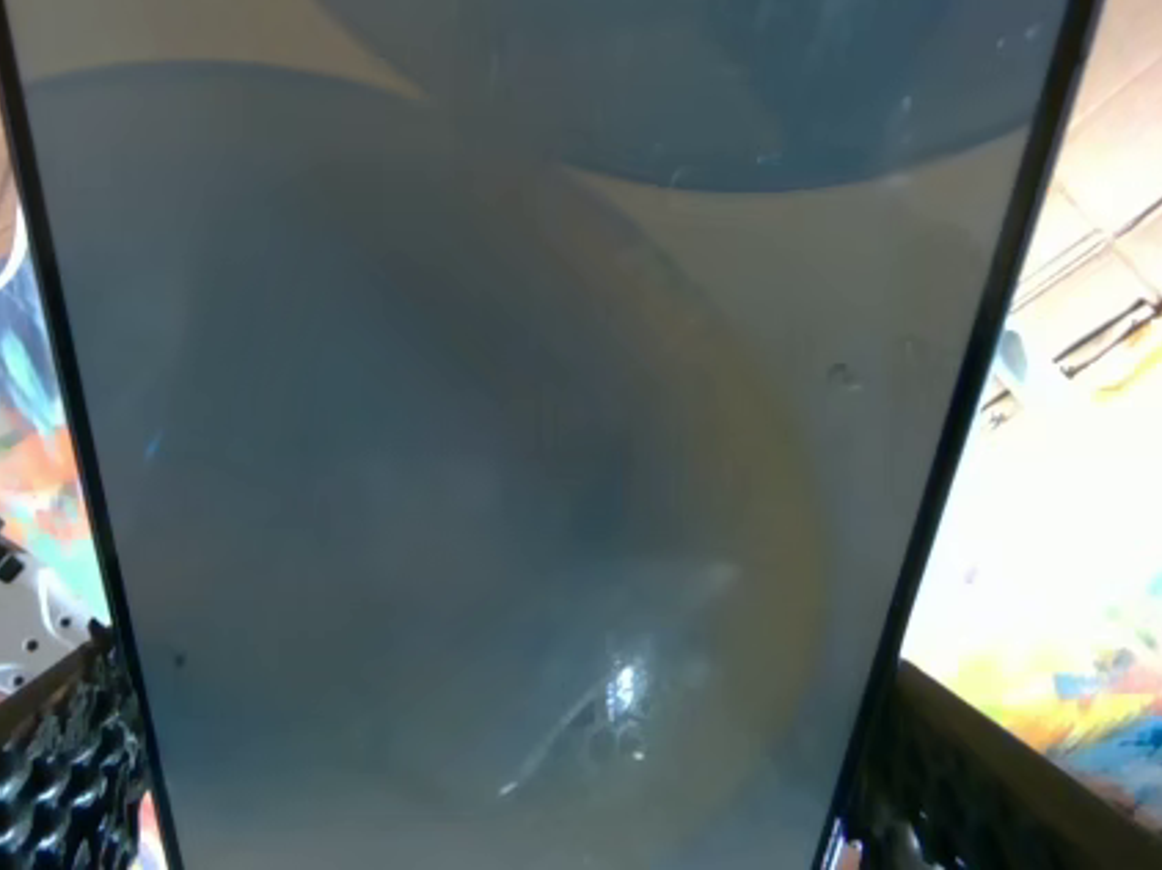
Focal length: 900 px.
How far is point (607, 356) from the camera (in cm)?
7.2
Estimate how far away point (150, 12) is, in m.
0.063
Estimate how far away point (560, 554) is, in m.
0.079
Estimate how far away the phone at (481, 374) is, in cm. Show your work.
Physical size ≈ 7.5 cm
Edges: (59, 374), (984, 374)
Size in the image = 984 - 59 = 925 px
Distance from the camera = focal length × physical size / size in the image = 900 × 7.5 / 925 = 7.3 cm
